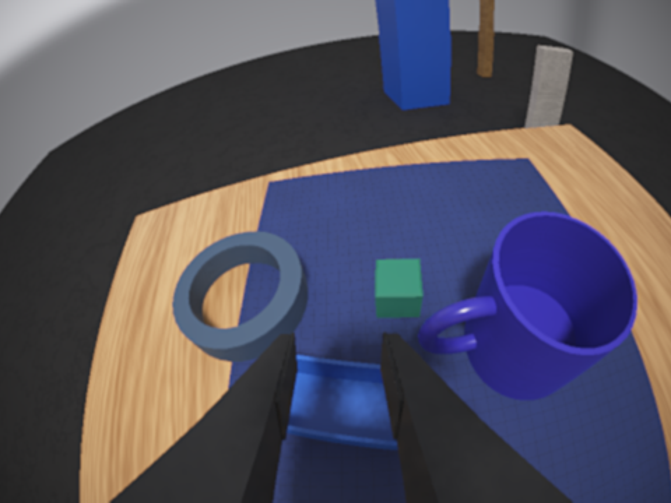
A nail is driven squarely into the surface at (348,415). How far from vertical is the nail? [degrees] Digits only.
0

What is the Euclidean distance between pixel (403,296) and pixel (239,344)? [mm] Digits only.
108

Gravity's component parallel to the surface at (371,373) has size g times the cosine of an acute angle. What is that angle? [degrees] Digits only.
1

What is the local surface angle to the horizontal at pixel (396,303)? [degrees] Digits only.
89

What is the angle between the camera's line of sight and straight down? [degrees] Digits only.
42

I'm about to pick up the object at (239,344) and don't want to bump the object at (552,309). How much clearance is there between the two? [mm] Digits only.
85

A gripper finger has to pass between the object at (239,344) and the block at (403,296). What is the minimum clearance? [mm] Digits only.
52

